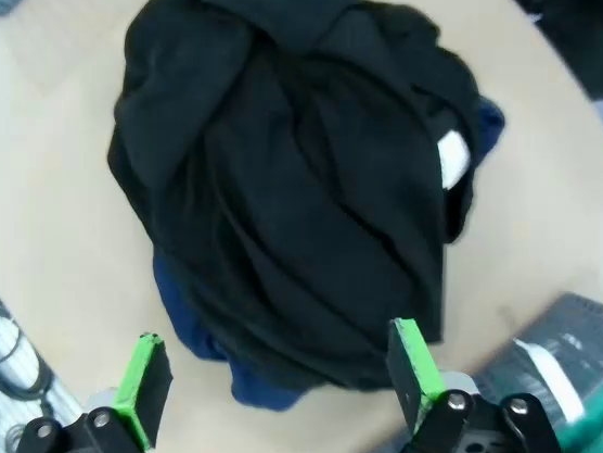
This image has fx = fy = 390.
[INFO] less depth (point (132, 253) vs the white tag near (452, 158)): the white tag near (452, 158)
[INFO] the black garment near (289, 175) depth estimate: 21.6 cm
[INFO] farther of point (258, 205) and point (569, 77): point (569, 77)
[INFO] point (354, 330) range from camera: 23.8 cm
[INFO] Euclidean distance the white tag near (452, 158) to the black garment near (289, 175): 9.8 cm
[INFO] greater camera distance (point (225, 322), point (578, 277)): point (578, 277)
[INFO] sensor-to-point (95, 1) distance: 30.2 cm
